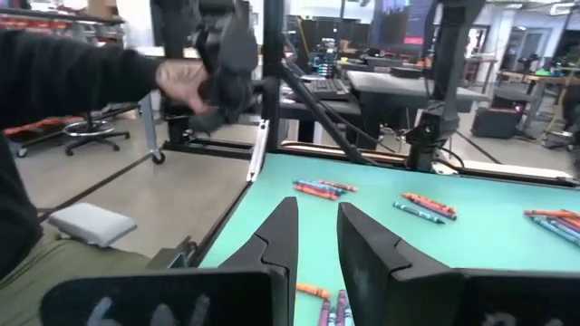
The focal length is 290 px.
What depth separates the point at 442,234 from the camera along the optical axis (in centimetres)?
48.0

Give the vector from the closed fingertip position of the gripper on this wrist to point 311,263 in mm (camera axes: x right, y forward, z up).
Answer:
(12, 290, -120)

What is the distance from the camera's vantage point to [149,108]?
8.081ft

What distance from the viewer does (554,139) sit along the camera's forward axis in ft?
11.671

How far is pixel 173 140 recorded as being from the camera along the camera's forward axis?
28.91 inches

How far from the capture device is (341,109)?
3.433 ft

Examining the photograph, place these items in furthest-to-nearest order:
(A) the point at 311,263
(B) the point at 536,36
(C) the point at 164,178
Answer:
(B) the point at 536,36 → (C) the point at 164,178 → (A) the point at 311,263

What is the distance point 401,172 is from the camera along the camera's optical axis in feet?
2.271

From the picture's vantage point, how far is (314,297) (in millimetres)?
348

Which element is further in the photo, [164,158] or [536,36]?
[536,36]

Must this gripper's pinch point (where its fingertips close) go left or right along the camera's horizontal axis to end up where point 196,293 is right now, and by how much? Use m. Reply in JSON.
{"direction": "left", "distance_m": 0.023}

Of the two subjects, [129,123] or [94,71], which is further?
[129,123]

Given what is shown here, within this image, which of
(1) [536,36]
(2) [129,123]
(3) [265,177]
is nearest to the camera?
(3) [265,177]

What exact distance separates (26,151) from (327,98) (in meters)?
2.912

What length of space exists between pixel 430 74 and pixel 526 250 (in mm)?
375

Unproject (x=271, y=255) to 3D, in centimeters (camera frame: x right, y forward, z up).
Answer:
(-0.5, 6.5, -2.1)

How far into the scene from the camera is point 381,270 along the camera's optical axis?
2.69 inches

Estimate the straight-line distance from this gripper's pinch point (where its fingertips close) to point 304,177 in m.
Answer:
0.533

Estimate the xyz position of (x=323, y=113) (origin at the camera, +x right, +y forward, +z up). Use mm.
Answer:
(65, 651, 109)

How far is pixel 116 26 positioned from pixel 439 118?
3.541 metres

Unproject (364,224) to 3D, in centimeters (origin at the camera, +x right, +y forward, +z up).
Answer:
(2.0, 8.4, -1.8)

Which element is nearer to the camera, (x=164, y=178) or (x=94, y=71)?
(x=94, y=71)

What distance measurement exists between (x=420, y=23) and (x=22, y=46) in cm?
96.4

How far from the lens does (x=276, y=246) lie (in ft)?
0.229

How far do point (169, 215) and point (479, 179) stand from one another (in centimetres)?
169.5

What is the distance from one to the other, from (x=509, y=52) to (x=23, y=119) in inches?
213.08

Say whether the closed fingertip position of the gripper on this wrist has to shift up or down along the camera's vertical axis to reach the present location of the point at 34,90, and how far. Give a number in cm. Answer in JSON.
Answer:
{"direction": "up", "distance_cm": 12.3}
